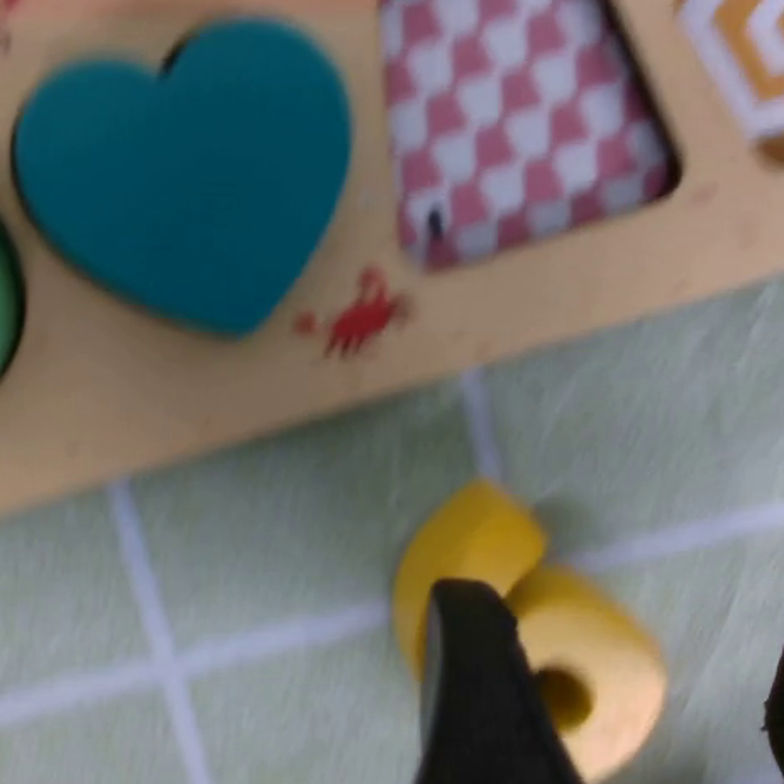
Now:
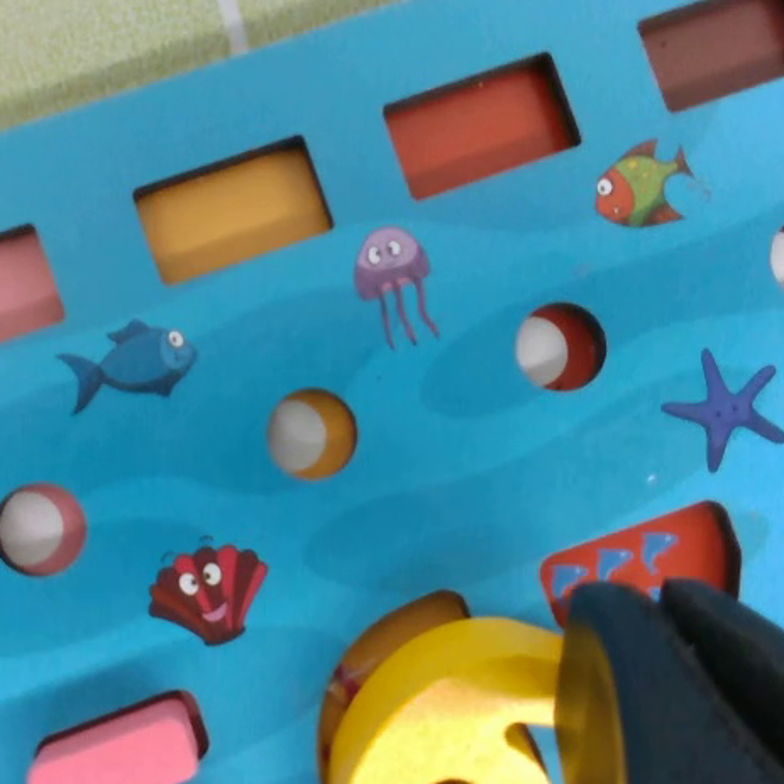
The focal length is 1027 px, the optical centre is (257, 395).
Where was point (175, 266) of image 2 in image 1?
out of view
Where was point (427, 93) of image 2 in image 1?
out of view
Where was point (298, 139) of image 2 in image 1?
out of view
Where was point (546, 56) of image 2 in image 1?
out of view
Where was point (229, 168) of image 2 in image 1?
out of view
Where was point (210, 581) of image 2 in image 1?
out of view
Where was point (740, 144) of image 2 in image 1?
out of view
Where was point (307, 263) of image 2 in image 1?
out of view
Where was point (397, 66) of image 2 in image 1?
out of view
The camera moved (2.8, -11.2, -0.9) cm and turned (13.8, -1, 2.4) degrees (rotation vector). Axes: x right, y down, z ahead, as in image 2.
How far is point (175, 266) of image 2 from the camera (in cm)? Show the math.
Match in image 1: out of view, so can't triangulate
Depth by eye ≈ 14.2 cm
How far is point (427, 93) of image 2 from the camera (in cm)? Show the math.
Match in image 1: out of view, so can't triangulate
Depth by eye ≈ 14.4 cm
